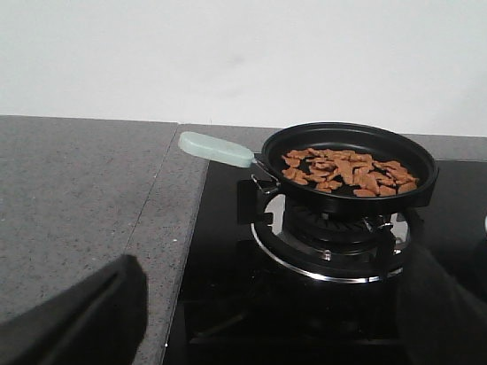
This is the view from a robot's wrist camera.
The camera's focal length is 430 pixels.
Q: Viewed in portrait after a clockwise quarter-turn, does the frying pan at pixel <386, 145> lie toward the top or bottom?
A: bottom
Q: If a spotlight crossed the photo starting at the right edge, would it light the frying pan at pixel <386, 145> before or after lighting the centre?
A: before
